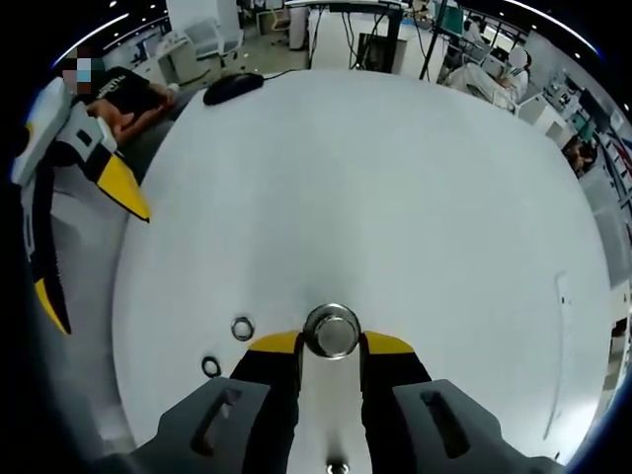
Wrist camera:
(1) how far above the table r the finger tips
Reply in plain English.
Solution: I'd estimate 1.6 cm.
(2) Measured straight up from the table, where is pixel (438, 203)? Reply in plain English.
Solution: Its height is 0.0 cm.
